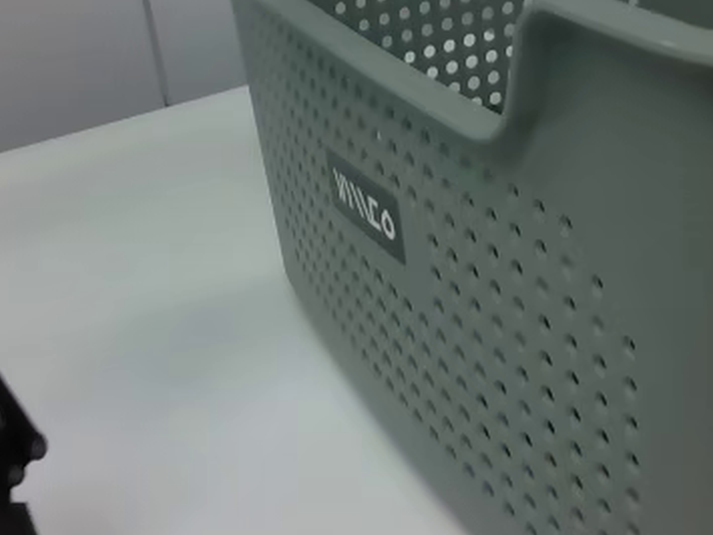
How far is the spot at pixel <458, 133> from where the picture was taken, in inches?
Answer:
Roughly 10.8 inches.
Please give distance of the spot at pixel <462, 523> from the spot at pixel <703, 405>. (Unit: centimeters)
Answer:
Roughly 15.4 centimeters.
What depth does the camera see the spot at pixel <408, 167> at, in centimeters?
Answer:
Roughly 32.6 centimeters.
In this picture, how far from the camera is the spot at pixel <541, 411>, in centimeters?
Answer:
Roughly 30.2 centimeters.
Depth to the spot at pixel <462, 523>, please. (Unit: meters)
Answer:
Roughly 0.380 meters.
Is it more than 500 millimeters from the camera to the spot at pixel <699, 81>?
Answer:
No.
